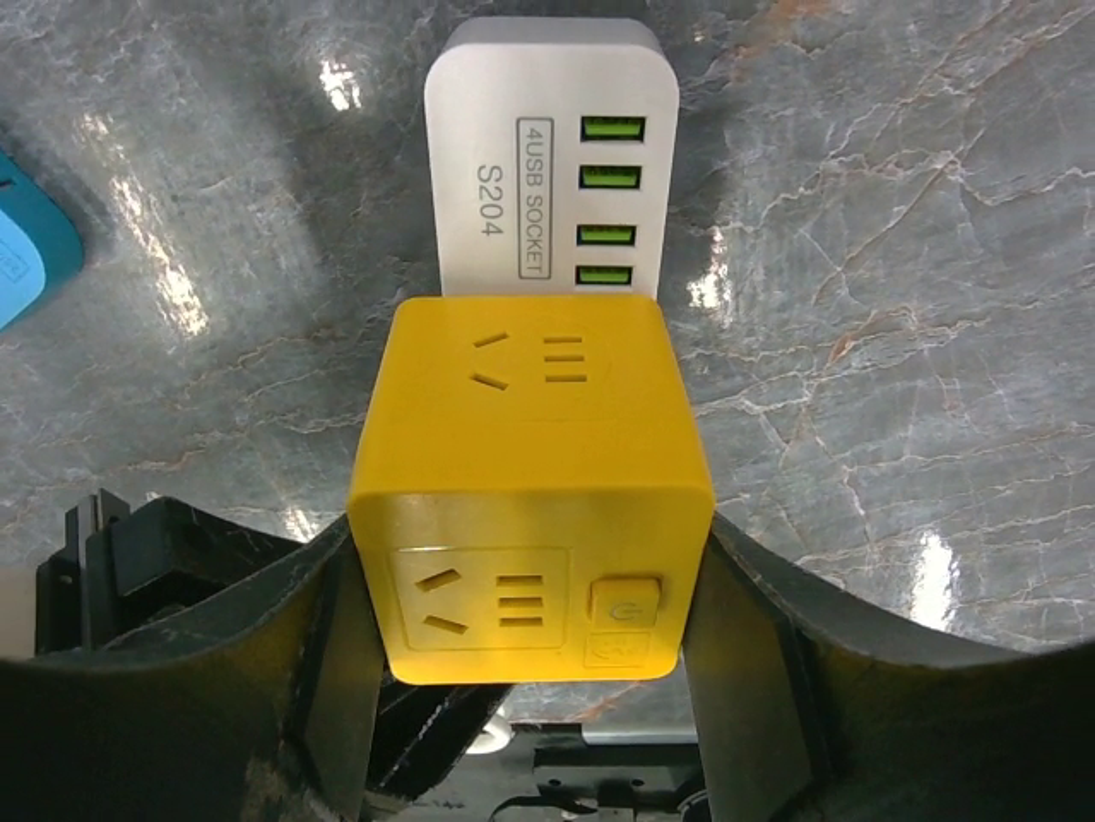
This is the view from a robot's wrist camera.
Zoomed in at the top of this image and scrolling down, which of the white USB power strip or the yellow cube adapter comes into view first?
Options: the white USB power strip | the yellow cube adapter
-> the white USB power strip
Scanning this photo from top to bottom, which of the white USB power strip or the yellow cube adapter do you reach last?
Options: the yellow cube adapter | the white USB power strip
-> the yellow cube adapter
